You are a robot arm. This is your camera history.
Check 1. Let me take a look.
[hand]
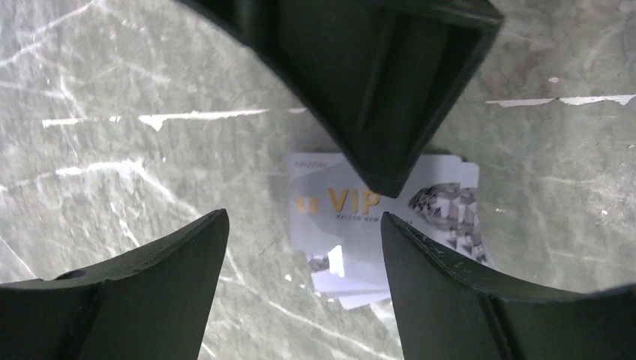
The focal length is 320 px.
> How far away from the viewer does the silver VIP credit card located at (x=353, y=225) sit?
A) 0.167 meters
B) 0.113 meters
A) 0.167 meters
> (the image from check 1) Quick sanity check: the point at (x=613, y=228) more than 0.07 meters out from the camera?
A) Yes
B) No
A) Yes
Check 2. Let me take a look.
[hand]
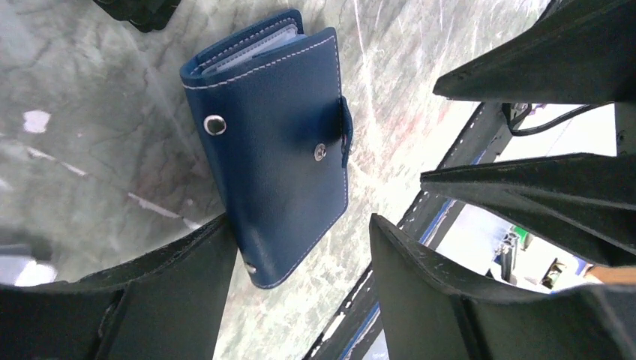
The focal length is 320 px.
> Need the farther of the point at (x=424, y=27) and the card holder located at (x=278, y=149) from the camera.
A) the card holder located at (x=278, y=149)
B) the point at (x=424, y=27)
B) the point at (x=424, y=27)
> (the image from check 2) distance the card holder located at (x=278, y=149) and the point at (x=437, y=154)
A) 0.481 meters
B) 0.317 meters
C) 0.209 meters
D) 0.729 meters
C) 0.209 meters
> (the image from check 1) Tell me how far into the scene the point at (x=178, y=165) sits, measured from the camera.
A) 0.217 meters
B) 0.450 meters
A) 0.217 meters
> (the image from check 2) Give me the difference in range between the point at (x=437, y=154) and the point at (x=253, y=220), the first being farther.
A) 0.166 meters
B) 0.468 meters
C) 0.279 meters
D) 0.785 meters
A) 0.166 meters
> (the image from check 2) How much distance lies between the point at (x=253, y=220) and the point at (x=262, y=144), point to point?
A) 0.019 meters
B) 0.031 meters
B) 0.031 meters
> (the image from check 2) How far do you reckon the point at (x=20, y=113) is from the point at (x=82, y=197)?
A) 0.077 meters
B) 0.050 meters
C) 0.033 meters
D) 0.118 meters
C) 0.033 meters
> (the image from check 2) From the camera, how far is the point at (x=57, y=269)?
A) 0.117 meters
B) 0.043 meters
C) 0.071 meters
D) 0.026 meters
A) 0.117 meters
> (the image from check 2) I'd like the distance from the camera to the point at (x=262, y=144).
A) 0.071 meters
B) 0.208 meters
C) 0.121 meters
C) 0.121 meters
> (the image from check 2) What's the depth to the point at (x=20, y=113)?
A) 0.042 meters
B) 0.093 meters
B) 0.093 meters
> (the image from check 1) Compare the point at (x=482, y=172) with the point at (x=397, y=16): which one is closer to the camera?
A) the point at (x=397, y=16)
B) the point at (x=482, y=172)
A) the point at (x=397, y=16)
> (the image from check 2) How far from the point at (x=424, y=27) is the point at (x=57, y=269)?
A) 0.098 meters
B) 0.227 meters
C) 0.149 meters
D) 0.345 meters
B) 0.227 meters
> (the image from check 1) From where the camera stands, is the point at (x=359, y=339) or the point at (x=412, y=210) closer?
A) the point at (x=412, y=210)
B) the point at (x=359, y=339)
A) the point at (x=412, y=210)
